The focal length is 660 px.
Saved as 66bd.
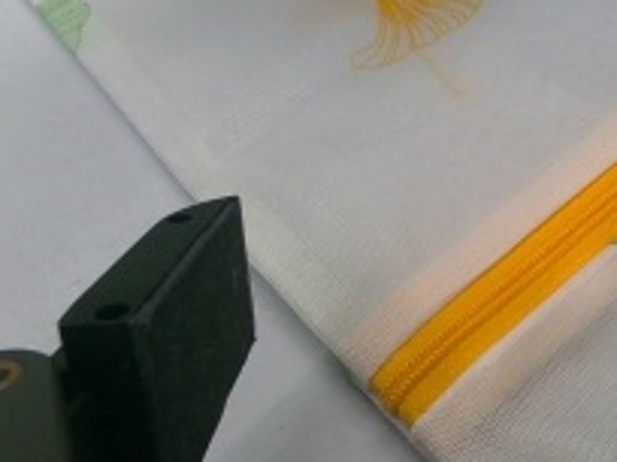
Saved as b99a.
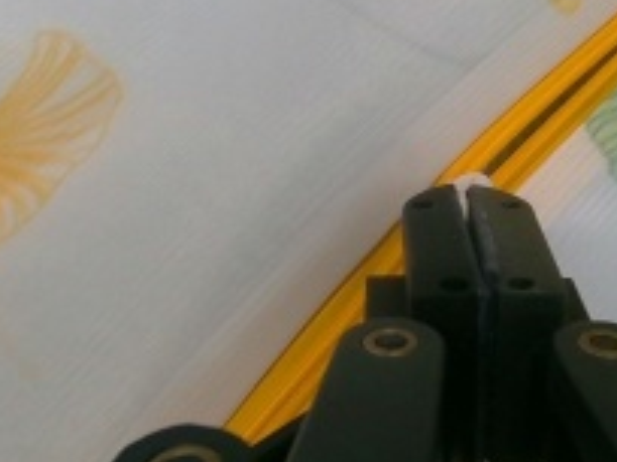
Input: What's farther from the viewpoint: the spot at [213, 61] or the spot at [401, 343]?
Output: The spot at [213, 61] is the farther one.
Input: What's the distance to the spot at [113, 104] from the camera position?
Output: Roughly 12.9 cm.
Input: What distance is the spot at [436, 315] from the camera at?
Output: The spot at [436, 315] sits about 7.2 cm away.
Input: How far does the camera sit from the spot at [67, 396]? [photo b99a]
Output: The spot at [67, 396] sits about 11.3 cm away.
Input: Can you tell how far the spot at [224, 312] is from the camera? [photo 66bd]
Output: Close to 9.5 cm.
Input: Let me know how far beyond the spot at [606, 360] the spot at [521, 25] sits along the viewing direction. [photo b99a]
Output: About 6.6 cm.
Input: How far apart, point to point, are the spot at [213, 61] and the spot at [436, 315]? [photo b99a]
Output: Somewhere around 7.8 cm.
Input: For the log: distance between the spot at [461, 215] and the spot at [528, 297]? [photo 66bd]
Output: About 2.3 cm, straight-line.
